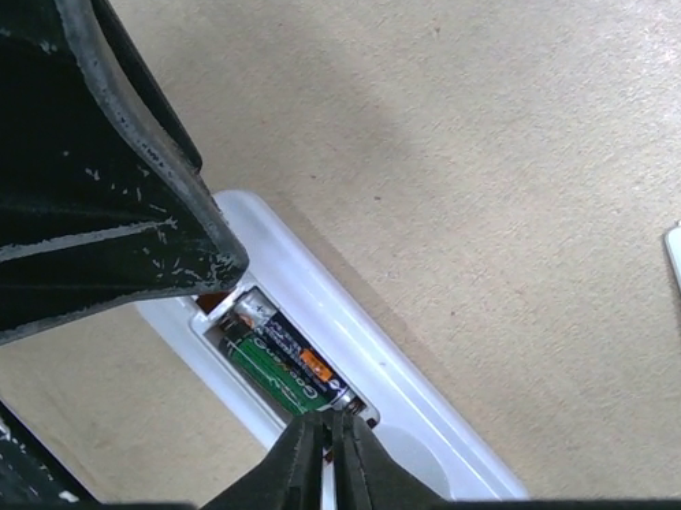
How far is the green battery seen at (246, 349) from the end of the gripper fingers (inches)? 1.3
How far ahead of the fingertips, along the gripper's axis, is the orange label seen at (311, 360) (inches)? 0.8
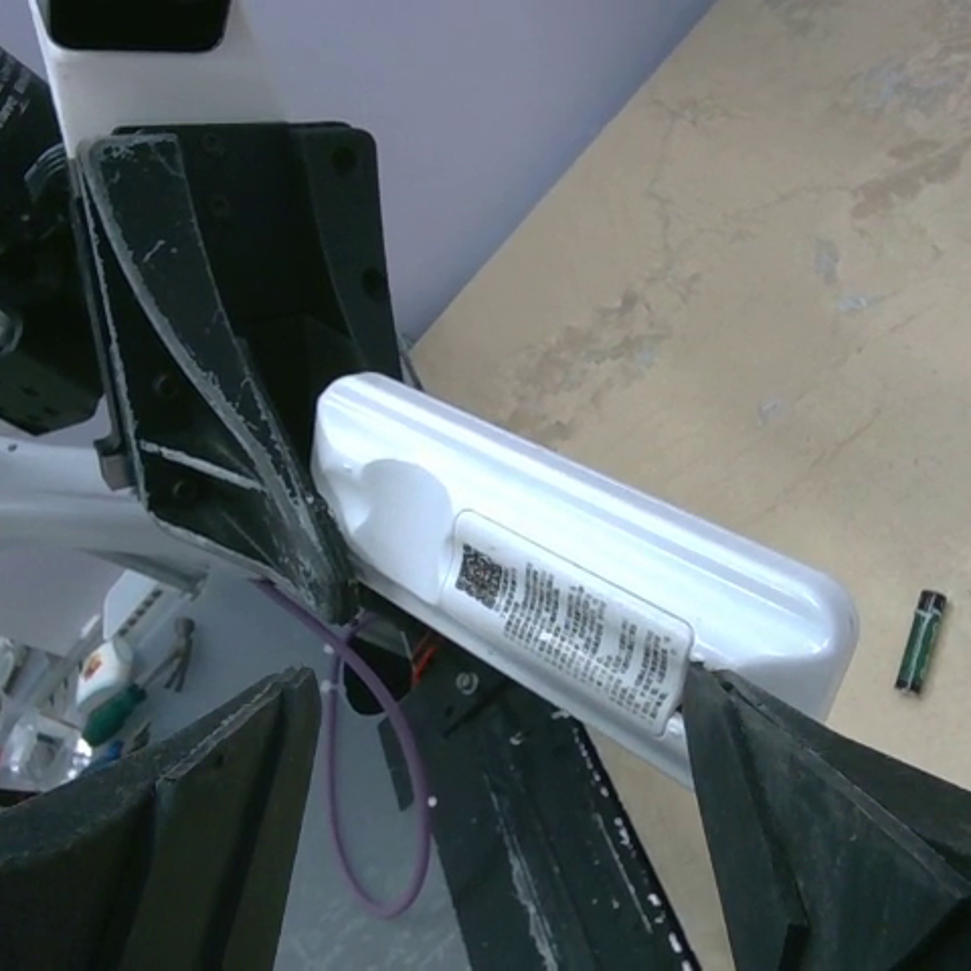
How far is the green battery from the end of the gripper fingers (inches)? 10.7
